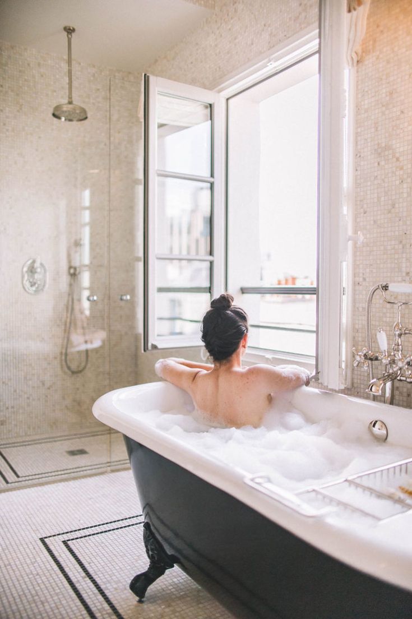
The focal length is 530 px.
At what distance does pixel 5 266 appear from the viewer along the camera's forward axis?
3678mm

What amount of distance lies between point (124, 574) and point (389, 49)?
234 cm

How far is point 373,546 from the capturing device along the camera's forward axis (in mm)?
933

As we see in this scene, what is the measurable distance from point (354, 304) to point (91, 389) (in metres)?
2.16

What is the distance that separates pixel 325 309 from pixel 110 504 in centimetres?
146

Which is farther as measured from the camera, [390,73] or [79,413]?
[79,413]

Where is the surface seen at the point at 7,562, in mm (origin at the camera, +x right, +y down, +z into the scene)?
(-786, 1003, 2105)

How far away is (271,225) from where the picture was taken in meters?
6.34

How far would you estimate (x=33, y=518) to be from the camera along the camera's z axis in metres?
2.52

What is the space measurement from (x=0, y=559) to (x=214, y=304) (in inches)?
52.7

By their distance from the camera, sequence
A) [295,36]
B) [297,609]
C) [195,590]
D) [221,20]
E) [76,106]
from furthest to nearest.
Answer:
[76,106] > [221,20] > [295,36] > [195,590] > [297,609]

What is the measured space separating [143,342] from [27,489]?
1.02 metres

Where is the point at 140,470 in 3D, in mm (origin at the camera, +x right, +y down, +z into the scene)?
(-236, 580, 1912)

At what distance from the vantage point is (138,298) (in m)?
3.37

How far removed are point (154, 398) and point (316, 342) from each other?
757 millimetres

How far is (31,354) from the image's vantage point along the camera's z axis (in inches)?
148

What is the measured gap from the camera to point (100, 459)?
3318mm

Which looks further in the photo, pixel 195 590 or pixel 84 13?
pixel 84 13

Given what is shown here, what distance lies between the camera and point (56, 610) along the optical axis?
5.88ft

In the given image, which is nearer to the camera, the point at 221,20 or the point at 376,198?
the point at 376,198

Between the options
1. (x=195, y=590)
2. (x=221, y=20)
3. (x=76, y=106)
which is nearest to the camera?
(x=195, y=590)

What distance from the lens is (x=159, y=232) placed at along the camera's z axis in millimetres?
3230

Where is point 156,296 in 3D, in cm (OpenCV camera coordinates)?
(-30, -8, 321)
